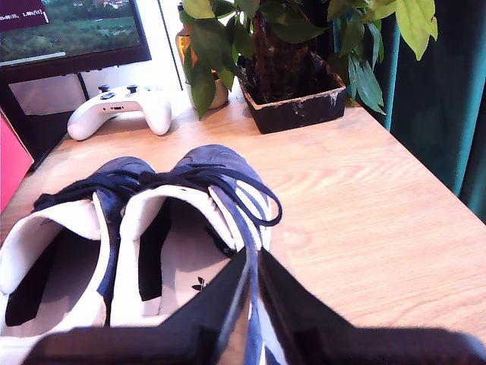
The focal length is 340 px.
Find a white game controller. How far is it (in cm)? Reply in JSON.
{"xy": [122, 106], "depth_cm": 50.3}
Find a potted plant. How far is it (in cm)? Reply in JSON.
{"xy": [292, 68], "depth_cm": 48.7}
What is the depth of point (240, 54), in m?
0.450
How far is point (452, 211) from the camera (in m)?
0.298
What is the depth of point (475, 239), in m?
0.271
